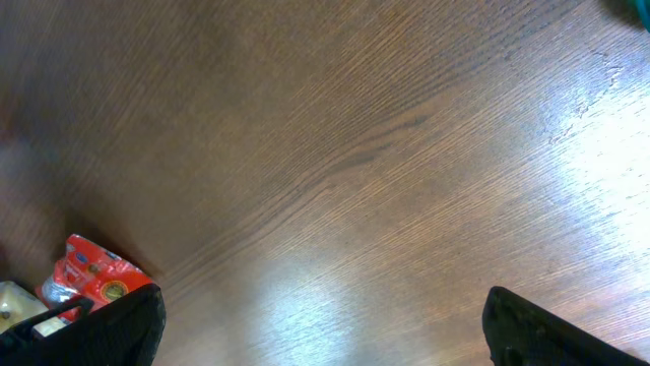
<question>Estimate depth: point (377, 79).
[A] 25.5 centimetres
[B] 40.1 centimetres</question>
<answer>[A] 25.5 centimetres</answer>
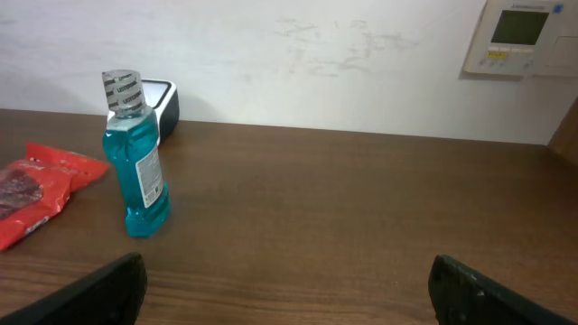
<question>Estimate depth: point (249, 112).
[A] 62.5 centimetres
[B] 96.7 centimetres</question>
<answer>[A] 62.5 centimetres</answer>
